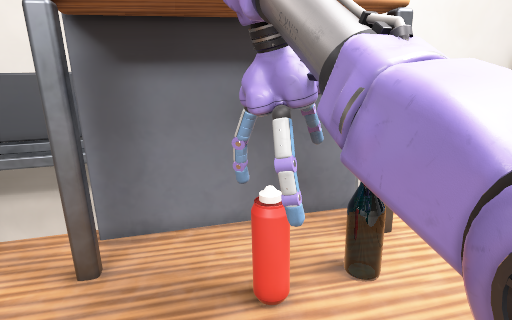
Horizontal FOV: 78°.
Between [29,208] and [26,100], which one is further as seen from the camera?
[29,208]

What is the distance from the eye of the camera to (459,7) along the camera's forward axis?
6.479 feet

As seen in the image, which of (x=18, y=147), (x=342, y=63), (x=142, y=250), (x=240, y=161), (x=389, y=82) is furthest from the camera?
(x=18, y=147)

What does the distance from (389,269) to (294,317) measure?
0.726 feet

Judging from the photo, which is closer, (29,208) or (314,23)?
(314,23)

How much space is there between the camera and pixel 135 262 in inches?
24.75

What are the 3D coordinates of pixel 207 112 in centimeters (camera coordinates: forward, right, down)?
(70.2, -10.7, -10.5)

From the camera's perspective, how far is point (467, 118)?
122mm

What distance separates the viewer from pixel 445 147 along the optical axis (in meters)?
0.129

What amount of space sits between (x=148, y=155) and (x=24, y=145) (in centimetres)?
98.7

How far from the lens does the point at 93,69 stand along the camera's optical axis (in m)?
0.627

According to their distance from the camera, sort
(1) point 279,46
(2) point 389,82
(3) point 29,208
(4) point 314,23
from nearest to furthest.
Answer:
(2) point 389,82, (4) point 314,23, (1) point 279,46, (3) point 29,208

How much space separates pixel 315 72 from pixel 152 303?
459 mm

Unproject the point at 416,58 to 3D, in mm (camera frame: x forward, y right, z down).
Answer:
(170, 86, -54)

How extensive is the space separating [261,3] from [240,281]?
0.449m

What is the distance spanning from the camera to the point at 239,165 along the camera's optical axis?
1.637ft

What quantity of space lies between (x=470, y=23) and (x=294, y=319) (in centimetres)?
231.1

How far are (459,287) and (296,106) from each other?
0.437 m

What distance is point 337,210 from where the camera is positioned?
84.1 centimetres

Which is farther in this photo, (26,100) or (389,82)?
(26,100)

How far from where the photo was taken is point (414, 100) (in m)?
0.141

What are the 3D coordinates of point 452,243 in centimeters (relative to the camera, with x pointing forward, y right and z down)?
(13.3, 8.3, 3.5)

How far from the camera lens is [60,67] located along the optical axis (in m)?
0.486
